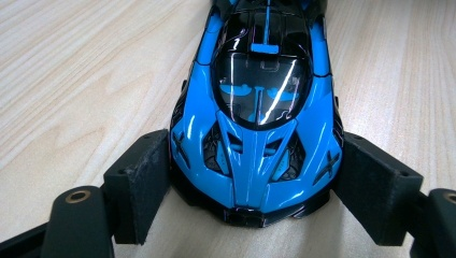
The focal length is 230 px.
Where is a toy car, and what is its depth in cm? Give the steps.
Pixel: (257, 131)
Edges: (173, 113), (338, 113)
Size in pixels = 338 - 173 = 165 px
Physical size ≈ 6.0 cm
Depth = focal length · physical size / size in pixels = 230 · 6.0 / 165 = 8.4 cm
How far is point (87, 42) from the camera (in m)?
0.148
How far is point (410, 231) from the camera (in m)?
0.061
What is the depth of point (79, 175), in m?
0.105
